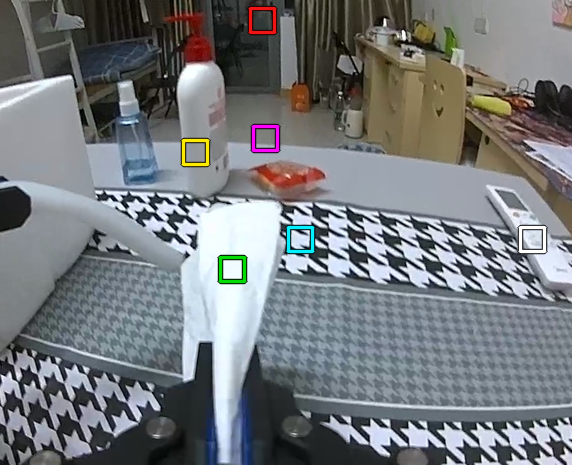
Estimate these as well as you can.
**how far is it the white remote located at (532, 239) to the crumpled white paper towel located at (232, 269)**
Approx. 351 millimeters

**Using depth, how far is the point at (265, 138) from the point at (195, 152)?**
Approx. 2362 millimeters

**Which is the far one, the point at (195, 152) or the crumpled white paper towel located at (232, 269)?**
The point at (195, 152)

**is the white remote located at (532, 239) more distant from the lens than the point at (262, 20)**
No

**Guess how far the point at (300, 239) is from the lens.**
Approx. 348 millimeters

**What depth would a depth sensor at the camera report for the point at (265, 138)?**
Approx. 2660 millimeters

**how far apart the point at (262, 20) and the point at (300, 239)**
Approx. 3765 millimeters

